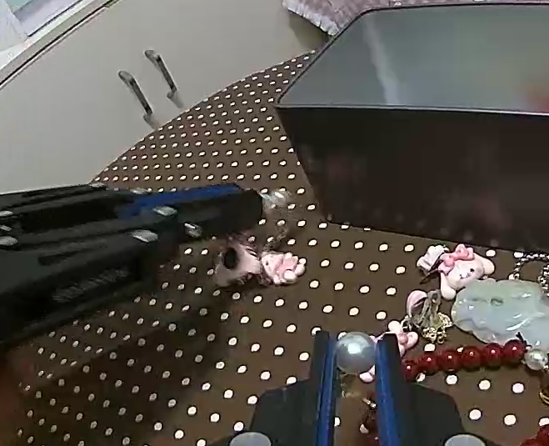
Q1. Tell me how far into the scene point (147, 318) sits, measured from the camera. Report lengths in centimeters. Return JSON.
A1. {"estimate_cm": 25.1}

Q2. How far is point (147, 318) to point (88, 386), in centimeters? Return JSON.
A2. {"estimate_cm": 4.6}

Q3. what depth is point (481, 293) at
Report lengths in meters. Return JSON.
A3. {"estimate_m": 0.177}

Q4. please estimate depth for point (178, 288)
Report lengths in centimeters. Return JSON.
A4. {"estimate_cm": 25.8}

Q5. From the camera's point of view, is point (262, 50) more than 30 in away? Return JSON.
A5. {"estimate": true}

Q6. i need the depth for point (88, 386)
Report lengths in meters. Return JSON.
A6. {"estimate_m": 0.232}

